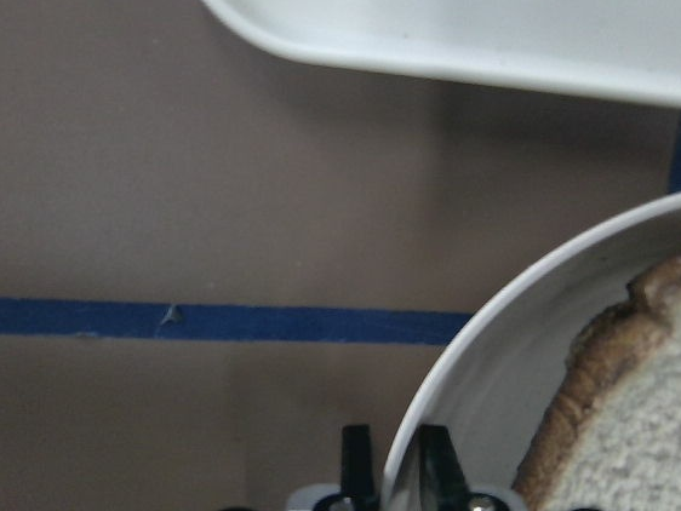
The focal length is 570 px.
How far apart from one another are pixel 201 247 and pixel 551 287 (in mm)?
98

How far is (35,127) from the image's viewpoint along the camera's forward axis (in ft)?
0.49

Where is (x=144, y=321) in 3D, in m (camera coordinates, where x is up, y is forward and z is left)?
(-0.019, 0.165, 0.056)

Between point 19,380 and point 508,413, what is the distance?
0.473 feet

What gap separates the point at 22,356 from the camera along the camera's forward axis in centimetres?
16.3

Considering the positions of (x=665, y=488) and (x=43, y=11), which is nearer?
(x=43, y=11)

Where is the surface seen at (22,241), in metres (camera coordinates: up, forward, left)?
(0.004, 0.156, 0.087)

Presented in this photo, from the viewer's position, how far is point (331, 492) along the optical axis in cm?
11.4

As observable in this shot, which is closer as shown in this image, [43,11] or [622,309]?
[43,11]

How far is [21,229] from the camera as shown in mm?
156

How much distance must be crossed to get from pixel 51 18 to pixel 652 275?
17.4cm

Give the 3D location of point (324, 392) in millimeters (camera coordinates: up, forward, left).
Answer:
(-43, 175, 5)

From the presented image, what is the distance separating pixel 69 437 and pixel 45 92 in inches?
3.87

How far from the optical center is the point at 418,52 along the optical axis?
15.1cm

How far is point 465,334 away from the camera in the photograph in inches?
5.55

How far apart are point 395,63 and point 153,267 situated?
3.43 inches

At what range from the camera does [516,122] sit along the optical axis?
159mm

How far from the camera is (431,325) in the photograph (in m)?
0.17

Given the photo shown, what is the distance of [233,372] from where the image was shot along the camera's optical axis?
17.0 cm

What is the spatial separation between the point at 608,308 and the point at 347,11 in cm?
11.4
